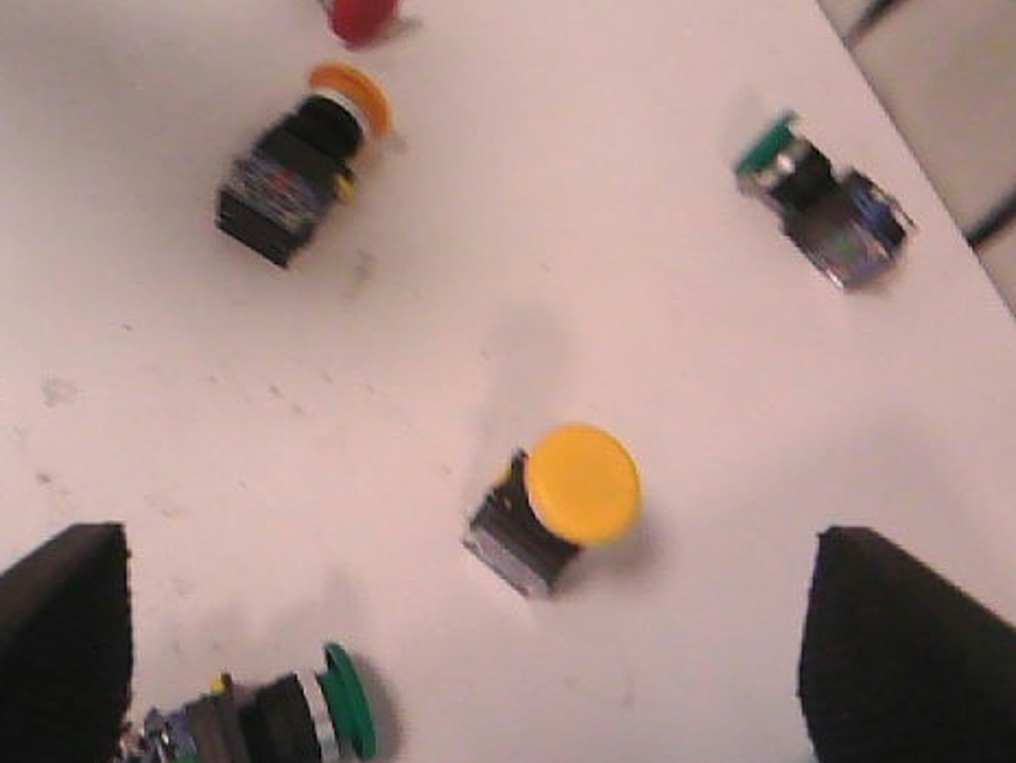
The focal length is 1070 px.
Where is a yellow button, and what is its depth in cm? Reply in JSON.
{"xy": [580, 473], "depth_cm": 33.8}
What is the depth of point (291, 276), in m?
0.421
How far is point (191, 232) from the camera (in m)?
0.417
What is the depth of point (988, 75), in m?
0.491
